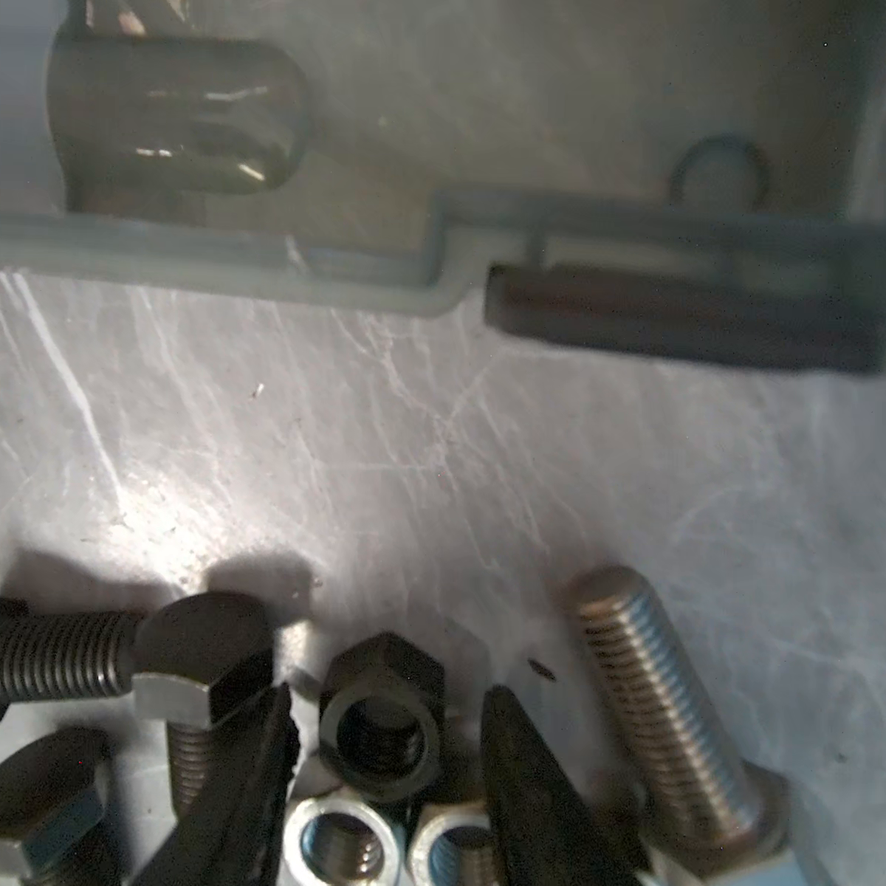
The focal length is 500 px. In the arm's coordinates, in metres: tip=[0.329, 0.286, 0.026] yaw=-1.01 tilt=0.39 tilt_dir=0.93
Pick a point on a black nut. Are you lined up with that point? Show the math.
Black nut: pixel (385, 684)
Where the gripper would land: (383, 700)
Offset right in the image ≈ 0.001 m
Offset up in the image ≈ 0.008 m
Image right, in the arm's axes = (cos(yaw), sin(yaw)) = (cos(-1.01), sin(-1.01)) = (0.532, -0.847)
Image up, in the arm's axes = (-sin(yaw), cos(yaw)) = (0.847, 0.532)
Move = offset right · image right + offset up · image up = 0.001 · (0.532, -0.847) + 0.008 · (0.847, 0.532) = (0.007, 0.003) m
Goal = tip + move = (0.329, 0.286) + (0.007, 0.003) = (0.336, 0.289) m
Distance to move = √(0.007² + 0.003²) = 0.008 m
Lined up (within 0.02 m)? 0.008 < 0.02, so yes
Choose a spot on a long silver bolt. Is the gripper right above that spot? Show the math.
Long silver bolt: pixel (709, 804)
Where the gripper would land: (383, 700)
Offset right in the image ≈ 0.055 m
Offset up in the image ≈ -0.004 m
Image right, in the arm's axes = (cos(yaw), sin(yaw)) = (cos(-1.01), sin(-1.01)) = (0.532, -0.847)
Image up, in the arm's axes = (-sin(yaw), cos(yaw)) = (0.847, 0.532)
Move = offset right · image right + offset up · image up = 0.055 · (0.532, -0.847) + (-0.004) · (0.847, 0.532) = (0.026, -0.049) m
Goal = tip + move = (0.329, 0.286) + (0.026, -0.049) = (0.355, 0.237) m
Distance to move = √(0.026² + (-0.049)²) = 0.055 m
Lined up (within 0.02 m)? 0.055 ≥ 0.02, so no
